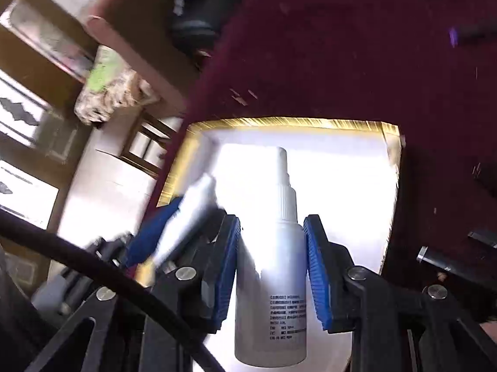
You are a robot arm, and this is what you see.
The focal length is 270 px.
- Width across the white bottle located at (272, 254), please. Report lengths in cm. Use a full sentence.
- A grasp on the white bottle located at (272, 254) requires a jaw opening of about 2.7cm.
